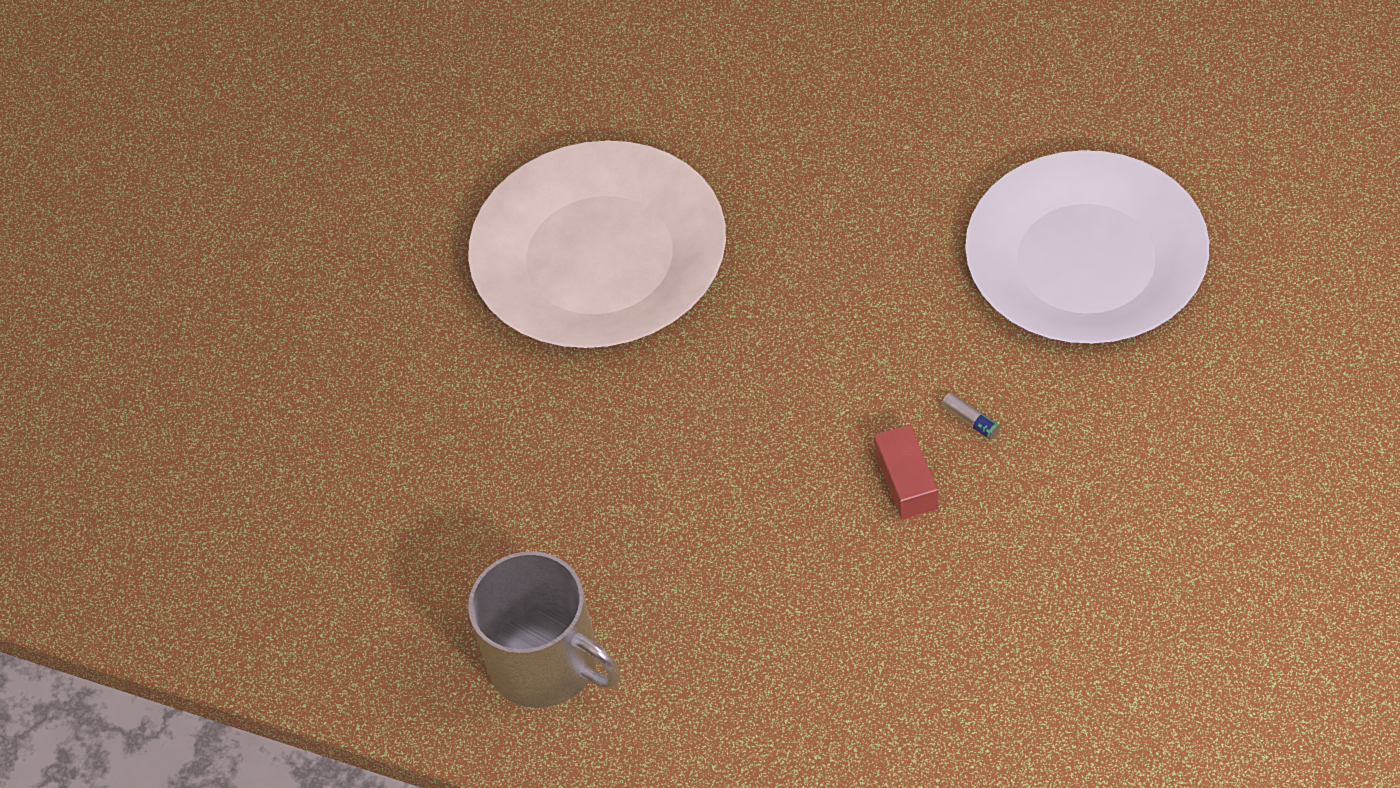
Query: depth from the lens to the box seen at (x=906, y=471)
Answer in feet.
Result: 6.9
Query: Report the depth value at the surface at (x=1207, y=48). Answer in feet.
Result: 7.7
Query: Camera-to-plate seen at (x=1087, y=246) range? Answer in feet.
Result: 7.3
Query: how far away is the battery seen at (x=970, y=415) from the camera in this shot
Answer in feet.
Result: 7.0
